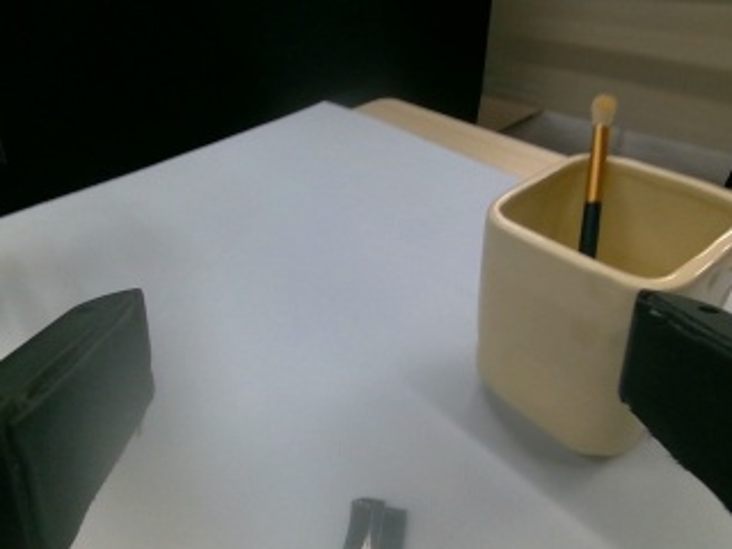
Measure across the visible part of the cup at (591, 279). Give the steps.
Real size: about 12.9 cm
Edge pixels: (512, 406), (660, 170)
Apparent size = sqrt((660 - 512)^2 + (406 - 170)^2) = 279 px
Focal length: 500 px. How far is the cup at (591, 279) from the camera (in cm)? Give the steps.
Distance from the camera = focal length * real size / apparent size = 500 * 12.9 / 279 = 23.1 cm
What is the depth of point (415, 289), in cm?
34.5
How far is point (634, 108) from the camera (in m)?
1.367
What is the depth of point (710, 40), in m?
1.160
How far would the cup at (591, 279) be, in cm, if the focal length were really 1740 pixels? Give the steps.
Distance from the camera = focal length * real size / apparent size = 1740 * 12.9 / 279 = 80.5 cm
